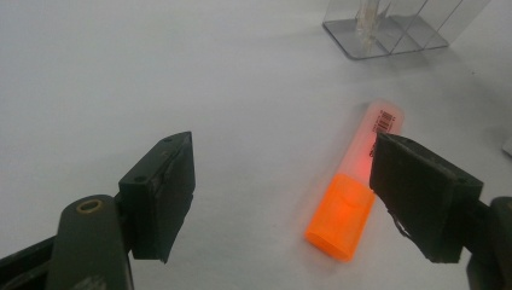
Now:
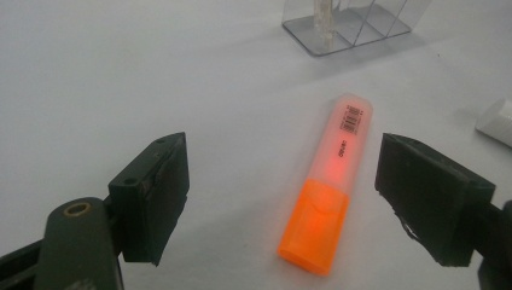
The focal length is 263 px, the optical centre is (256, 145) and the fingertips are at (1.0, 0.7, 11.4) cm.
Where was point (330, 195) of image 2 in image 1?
[358, 189]
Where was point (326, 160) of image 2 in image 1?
[357, 157]
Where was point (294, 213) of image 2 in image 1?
[323, 201]
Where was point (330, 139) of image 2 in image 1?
[361, 139]
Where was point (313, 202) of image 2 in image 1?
[341, 193]
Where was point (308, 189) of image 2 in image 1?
[337, 181]
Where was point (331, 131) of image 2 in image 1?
[363, 132]
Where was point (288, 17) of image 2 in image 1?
[329, 18]
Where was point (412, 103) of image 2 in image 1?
[442, 116]
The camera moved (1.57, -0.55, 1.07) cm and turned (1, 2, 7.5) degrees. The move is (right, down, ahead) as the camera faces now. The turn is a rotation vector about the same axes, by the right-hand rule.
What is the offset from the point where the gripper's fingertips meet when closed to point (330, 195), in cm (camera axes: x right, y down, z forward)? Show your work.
Match in image 1: (358, 189)
Lens distortion: small
Without the rotation = (358, 189) rotated by (-1, -2, -7.5) degrees = (353, 180)
Disparity in x = 353 − 330 = 23 px
Pixels from centre = 353 − 256 = 97 px
Depth = (focal length × move right − pixels from centre × move ahead) / disparity = (263 × 1.57 − 97 × 1.07) / 23 = (412.91 − 103.79) / 23 = 309.12 / 23 = 13.4 cm
Right of the camera = (x − centre x) × depth / focal length = (330 − 256) × 13.4 / 263 = 3.8 cm
Down from the camera = (y − centre y) × depth / focal length = (195 − 145) × 13.4 / 263 = 2.5 cm
Offset = (right, down, depth) − fingertips = (3.8, 2.5, 13.4) − (1.0, 0.7, 11.4) = (2.8, 1.8, 2.0) cm
Between the fingers? no
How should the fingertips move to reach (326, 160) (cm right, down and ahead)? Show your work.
Match in image 1: (357, 157)
Lens distortion: small
Without the rotation = (357, 157) rotated by (-1, -2, -7.5) degrees = (348, 149)
Disparity in x = 348 − 326 = 22 px
Pixels from centre = 348 − 256 = 92 px
Depth = (focal length × move right − pixels from centre × move ahead) / disparity = (263 × 1.57 − 92 × 1.07) / 22 = (412.91 − 98.44) / 22 = 314.47 / 22 = 14.3 cm
Right of the camera = (x − centre x) × depth / focal length = (326 − 256) × 14.3 / 263 = 3.8 cm
Down from the camera = (y − centre y) × depth / focal length = (160 − 145) × 14.3 / 263 = 0.8 cm
Offset = (right, down, depth) − fingertips = (3.8, 0.8, 14.3) − (1.0, 0.7, 11.4) = (2.8, 0.1, 2.9) cm
Between the fingers? no
